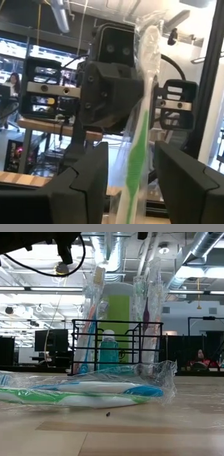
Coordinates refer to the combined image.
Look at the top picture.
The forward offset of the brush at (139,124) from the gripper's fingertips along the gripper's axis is two centimetres.
